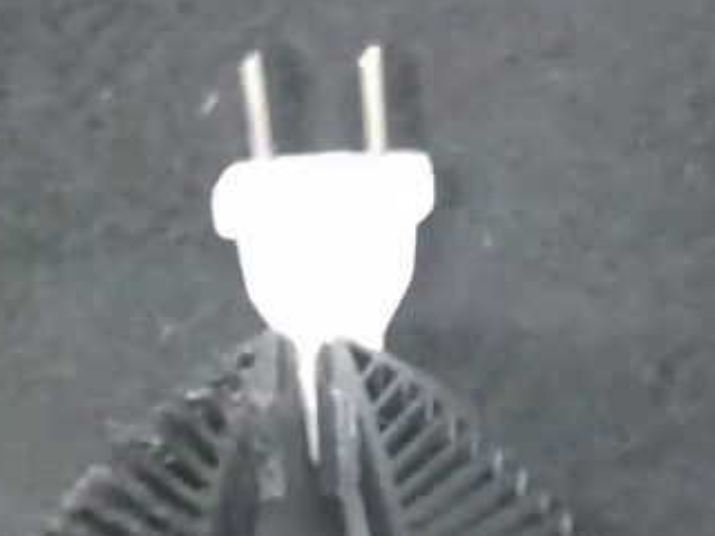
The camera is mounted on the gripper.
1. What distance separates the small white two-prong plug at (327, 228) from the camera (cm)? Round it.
12
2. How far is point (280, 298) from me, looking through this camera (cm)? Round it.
12
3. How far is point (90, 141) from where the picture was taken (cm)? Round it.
12
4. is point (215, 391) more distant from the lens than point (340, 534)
No.
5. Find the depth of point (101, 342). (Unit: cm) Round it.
13
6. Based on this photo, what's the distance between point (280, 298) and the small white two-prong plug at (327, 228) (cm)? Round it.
1
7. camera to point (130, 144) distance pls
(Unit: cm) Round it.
12
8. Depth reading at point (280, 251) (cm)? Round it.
12
